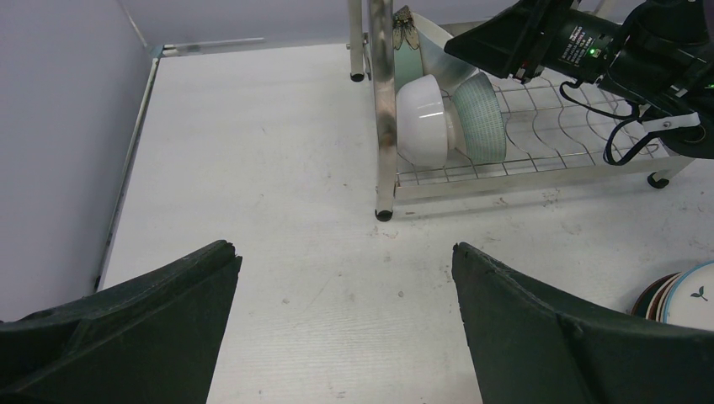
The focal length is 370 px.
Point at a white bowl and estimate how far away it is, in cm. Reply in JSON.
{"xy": [423, 138], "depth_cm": 40.4}
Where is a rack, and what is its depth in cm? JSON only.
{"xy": [556, 132], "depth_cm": 54.2}
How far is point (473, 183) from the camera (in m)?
0.441
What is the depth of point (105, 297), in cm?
8.7
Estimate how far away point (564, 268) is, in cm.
44.1
